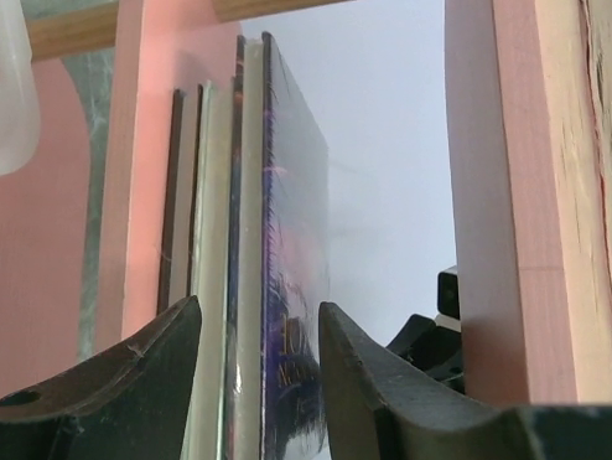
> please estimate depth for pixel x=164, y=42
(Unit: centimeters) Roughly is fine. Spell it out.
twenty-five centimetres
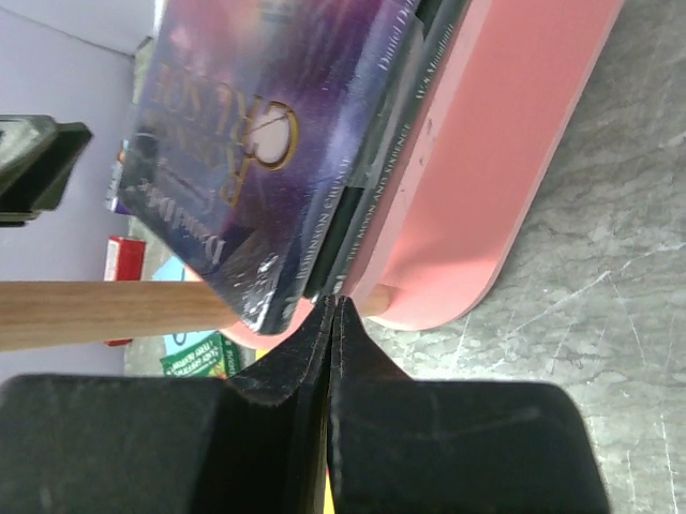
> please estimate depth for pixel x=167, y=60
(Unit: centimeters) Roughly is fine. Spell it out.
twenty-two centimetres
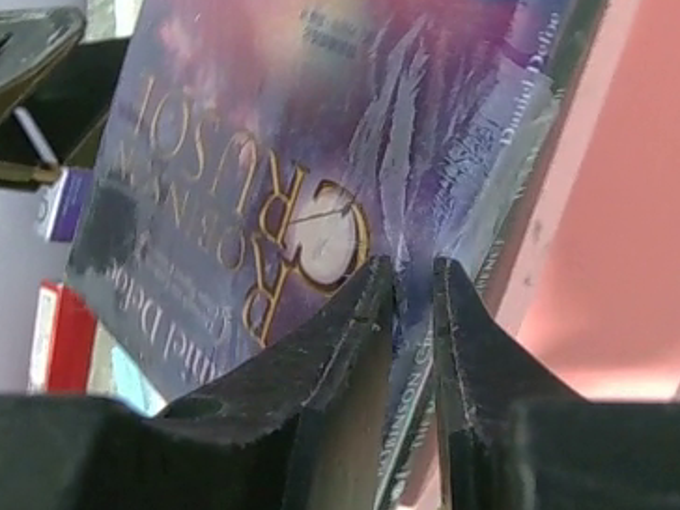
> please estimate depth for pixel x=232, y=350
(Unit: centimeters) Roughly is fine. Spell it out.
twenty centimetres
